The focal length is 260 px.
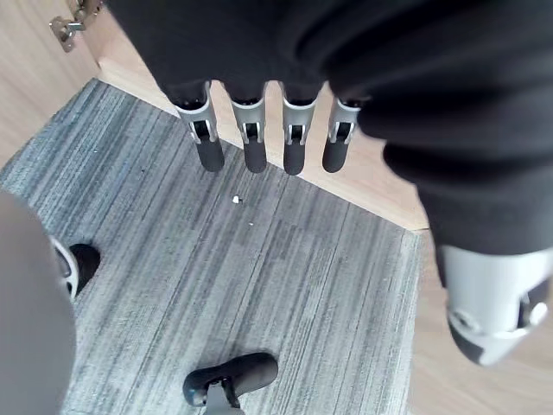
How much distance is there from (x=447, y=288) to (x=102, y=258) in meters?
0.590

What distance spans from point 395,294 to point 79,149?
789mm

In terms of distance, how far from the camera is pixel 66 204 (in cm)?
49.9

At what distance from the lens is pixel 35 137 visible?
499 mm

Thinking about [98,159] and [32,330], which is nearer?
[32,330]

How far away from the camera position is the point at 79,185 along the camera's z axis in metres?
0.510

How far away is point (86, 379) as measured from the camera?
470mm

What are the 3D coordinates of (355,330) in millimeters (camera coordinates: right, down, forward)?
(174, 281, 638)

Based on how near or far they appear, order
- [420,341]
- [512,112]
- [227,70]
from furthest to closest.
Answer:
[420,341], [227,70], [512,112]

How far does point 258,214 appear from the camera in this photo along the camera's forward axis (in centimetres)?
60.7

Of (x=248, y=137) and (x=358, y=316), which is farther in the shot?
(x=358, y=316)

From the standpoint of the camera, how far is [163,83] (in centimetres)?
7.3

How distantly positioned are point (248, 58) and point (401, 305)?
0.751 m

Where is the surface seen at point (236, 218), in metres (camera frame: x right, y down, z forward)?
(-0.107, 0.008, 0.590)

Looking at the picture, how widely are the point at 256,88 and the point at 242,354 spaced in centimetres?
57.1

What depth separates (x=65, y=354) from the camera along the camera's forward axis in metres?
0.147

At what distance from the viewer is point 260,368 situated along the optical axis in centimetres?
54.7

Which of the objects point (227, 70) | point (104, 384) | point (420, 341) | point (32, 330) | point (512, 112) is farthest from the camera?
point (420, 341)

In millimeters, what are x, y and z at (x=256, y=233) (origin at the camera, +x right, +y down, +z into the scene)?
(-63, 43, 599)

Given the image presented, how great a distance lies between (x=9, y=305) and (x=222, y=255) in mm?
455

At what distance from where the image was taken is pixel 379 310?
665 mm

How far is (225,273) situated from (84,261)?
0.834 feet
